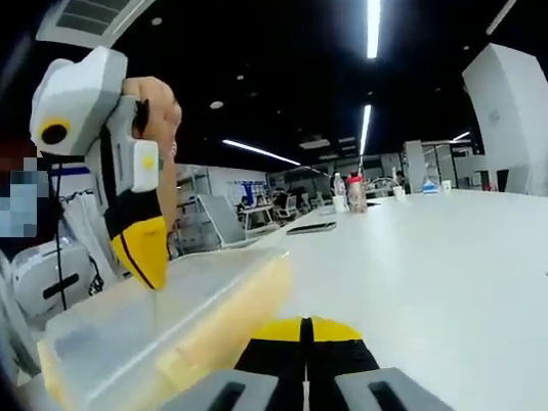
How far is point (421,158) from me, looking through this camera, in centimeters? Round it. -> 457 cm.
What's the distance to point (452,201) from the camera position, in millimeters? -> 690 mm.
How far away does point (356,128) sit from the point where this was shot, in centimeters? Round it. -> 472 cm.
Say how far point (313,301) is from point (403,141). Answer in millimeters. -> 5886 mm.
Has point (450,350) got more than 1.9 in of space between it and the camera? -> Yes.
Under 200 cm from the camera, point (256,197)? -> No.
